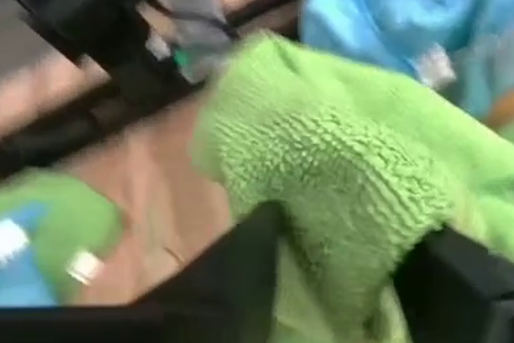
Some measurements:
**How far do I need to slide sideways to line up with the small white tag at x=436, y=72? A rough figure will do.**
right by 7 cm

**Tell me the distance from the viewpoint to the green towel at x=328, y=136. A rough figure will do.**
9 cm

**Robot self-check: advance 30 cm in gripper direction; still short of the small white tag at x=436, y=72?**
nope

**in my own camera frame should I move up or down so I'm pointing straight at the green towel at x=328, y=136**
up

